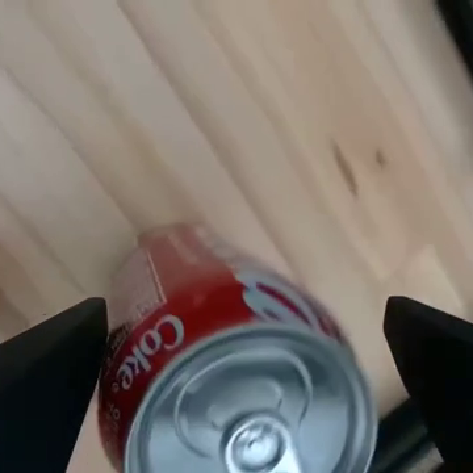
Question: Move the end effector until it points at the can at (235, 396) — how far in each direction, sideways and vertical?
Answer: Correction is 0.6 centimetres to the left and 0.3 centimetres down.

